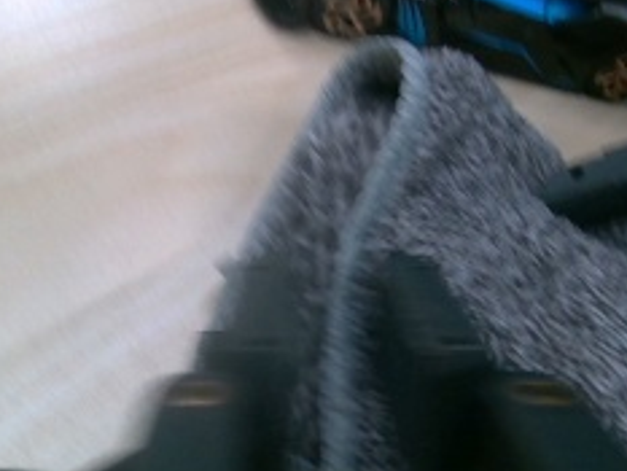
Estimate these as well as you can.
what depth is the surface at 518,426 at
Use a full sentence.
From the lens, the surface at 518,426 is about 2.4 inches away.
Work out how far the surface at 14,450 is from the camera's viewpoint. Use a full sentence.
The range from the camera to the surface at 14,450 is 4.0 inches.
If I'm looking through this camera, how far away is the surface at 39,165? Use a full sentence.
The camera sees the surface at 39,165 at a depth of 5.1 inches.
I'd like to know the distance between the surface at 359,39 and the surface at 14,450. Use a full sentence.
Between the surface at 359,39 and the surface at 14,450, the distance is 5.5 inches.
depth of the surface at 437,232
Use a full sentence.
The depth of the surface at 437,232 is 3.9 inches.
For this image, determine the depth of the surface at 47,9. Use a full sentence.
The surface at 47,9 lies at roughly 6.0 inches from the camera.
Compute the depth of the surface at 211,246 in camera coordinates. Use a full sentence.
The estimated depth of the surface at 211,246 from the camera is 5.2 inches.
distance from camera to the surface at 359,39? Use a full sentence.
The camera sees the surface at 359,39 at a depth of 6.9 inches.
